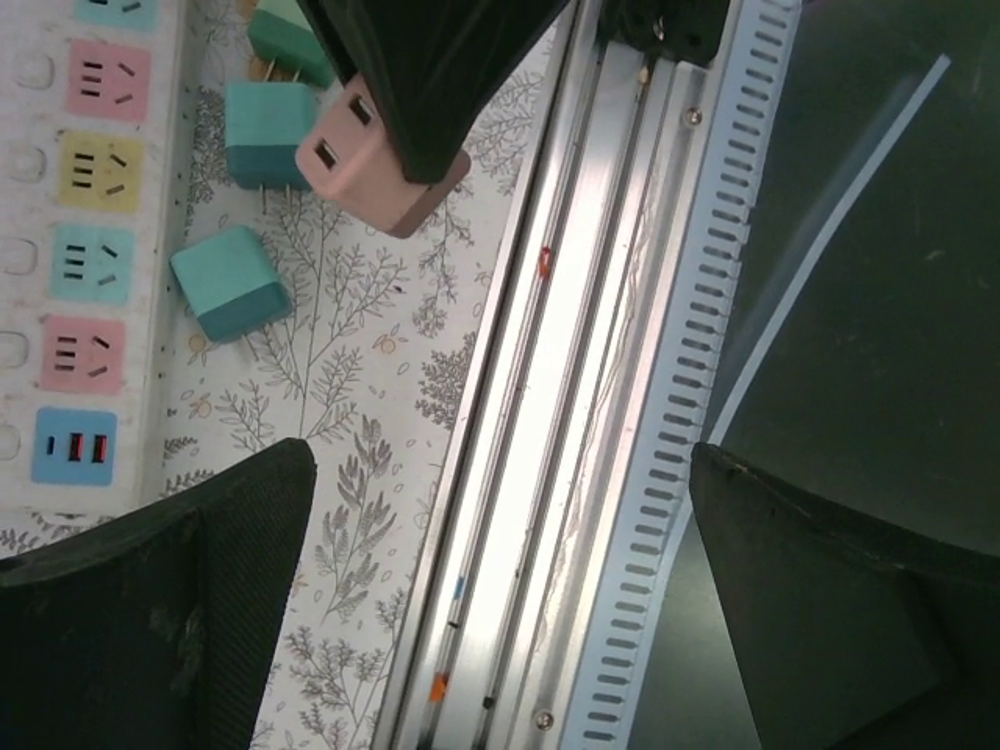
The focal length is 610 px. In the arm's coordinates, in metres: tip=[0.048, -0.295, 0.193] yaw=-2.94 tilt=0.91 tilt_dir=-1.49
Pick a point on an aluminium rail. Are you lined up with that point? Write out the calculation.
Aluminium rail: pixel (578, 391)
Spot straight below the gripper: (448, 419)
Error right in the picture ≈ 0.074 m
Error up in the picture ≈ 0.016 m
Picture right, in the arm's axes = (cos(yaw), sin(yaw)) = (cos(-2.94), sin(-2.94)) = (-0.980, -0.200)
Picture up, in the arm's axes = (-sin(yaw), cos(yaw)) = (0.200, -0.980)
Move = error right * picture right + error up * picture up = 0.074 * (-0.980, -0.200) + 0.016 * (0.200, -0.980) = (-0.069, -0.030) m
New position = tip + move = (0.048, -0.295) + (-0.069, -0.030) = (-0.021, -0.325) m
Distance to move = sqrt((-0.069)^2 + (-0.030)^2) = 0.075 m
Lined up (within 0.02 m)? 0.075 >= 0.02, so no
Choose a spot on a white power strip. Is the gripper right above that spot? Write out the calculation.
White power strip: pixel (86, 258)
Spot straight below the gripper: (448, 419)
Error right in the picture ≈ -0.167 m
Error up in the picture ≈ 0.075 m
Picture right, in the arm's axes = (cos(yaw), sin(yaw)) = (cos(-2.94), sin(-2.94)) = (-0.980, -0.200)
Picture up, in the arm's axes = (-sin(yaw), cos(yaw)) = (0.200, -0.980)
Move = error right * picture right + error up * picture up = -0.167 * (-0.980, -0.200) + 0.075 * (0.200, -0.980) = (0.179, -0.040) m
New position = tip + move = (0.048, -0.295) + (0.179, -0.040) = (0.227, -0.335) m
Distance to move = sqrt(0.179^2 + (-0.040)^2) = 0.183 m
Lined up (within 0.02 m)? 0.183 >= 0.02, so no
